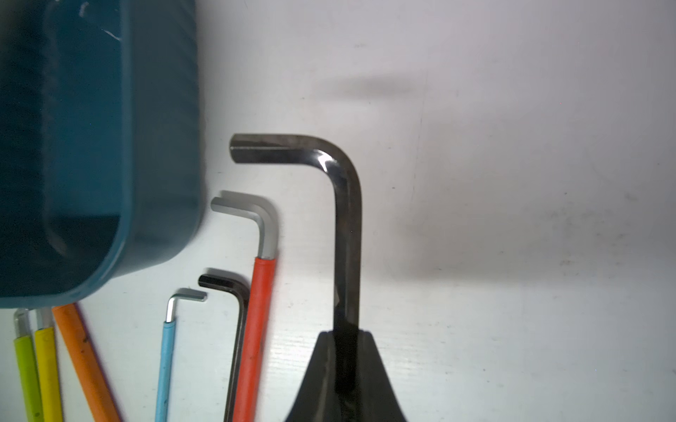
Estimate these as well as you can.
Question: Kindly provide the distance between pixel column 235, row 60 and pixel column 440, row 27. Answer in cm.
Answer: approx 14.9 cm

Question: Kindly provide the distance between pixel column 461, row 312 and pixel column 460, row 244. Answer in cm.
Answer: approx 4.1 cm

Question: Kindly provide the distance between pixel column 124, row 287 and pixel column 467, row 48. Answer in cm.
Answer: approx 30.3 cm

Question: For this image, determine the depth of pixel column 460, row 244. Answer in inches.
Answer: Roughly 6.2 in.

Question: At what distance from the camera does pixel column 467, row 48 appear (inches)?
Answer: Roughly 6.3 in.

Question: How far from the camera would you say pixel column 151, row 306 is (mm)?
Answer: 183 mm.

